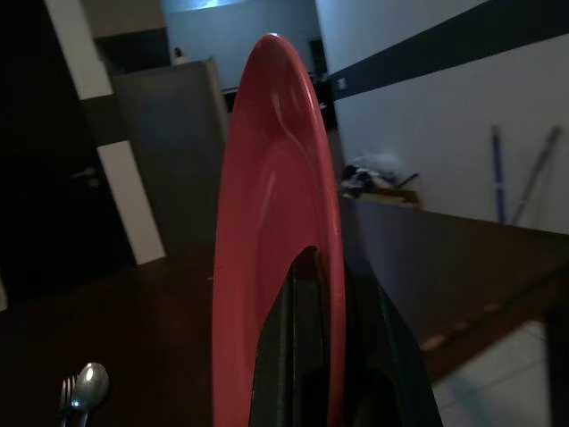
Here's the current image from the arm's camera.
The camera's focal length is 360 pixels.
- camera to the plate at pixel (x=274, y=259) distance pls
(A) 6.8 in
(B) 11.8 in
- (A) 6.8 in
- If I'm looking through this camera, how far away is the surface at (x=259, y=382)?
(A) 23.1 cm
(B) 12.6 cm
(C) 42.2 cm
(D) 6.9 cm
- (D) 6.9 cm
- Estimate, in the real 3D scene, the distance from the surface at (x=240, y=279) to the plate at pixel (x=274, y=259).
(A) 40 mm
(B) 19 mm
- (A) 40 mm
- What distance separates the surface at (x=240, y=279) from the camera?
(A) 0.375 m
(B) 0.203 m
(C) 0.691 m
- (B) 0.203 m
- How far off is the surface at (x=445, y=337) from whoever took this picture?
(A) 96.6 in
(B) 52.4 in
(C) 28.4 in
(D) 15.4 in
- (D) 15.4 in
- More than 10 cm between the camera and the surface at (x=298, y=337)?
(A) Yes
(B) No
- (B) No
